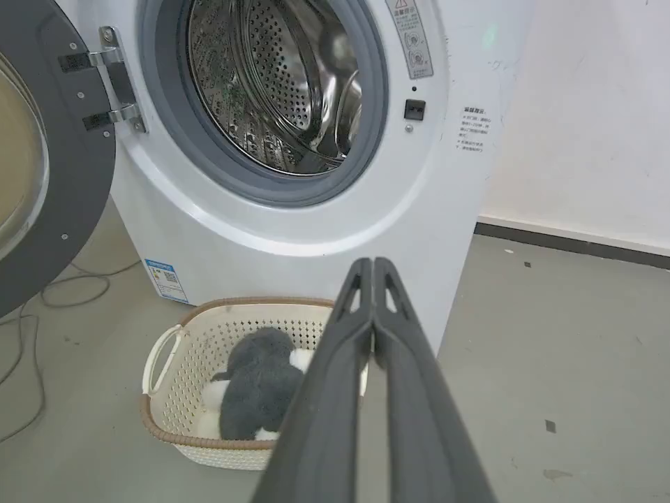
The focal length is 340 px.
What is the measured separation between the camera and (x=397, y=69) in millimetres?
364

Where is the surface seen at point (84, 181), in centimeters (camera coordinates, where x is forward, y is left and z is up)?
(48.2, 33.9, 9.4)

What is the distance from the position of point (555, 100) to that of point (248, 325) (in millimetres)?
817

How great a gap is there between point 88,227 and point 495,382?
2.387 feet

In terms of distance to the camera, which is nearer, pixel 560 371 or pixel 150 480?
pixel 150 480

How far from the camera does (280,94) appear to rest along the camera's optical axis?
830mm

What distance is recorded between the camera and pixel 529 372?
25.12 inches

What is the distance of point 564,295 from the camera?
0.791 meters

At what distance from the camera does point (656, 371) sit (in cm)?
61.9

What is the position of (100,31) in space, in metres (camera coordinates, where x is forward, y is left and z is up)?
(0.457, 0.309, 0.289)

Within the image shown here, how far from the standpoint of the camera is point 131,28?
0.446 meters

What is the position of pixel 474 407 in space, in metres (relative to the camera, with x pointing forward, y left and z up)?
(0.591, -0.252, -0.282)

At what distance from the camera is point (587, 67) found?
2.183ft

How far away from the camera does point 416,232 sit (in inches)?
17.98

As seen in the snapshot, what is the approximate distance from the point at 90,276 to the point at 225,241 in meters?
0.529

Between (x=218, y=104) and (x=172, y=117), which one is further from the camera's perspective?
(x=218, y=104)

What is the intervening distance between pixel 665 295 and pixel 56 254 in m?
1.264

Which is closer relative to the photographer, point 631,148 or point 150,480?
point 150,480

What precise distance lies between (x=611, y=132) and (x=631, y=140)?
5.0 centimetres

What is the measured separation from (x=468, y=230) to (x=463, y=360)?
35.5 centimetres

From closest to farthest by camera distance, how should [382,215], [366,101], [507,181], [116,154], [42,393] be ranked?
[366,101]
[382,215]
[116,154]
[42,393]
[507,181]

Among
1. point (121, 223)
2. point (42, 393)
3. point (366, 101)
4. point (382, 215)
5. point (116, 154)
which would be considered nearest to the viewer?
point (366, 101)

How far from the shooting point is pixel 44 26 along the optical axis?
39.1cm
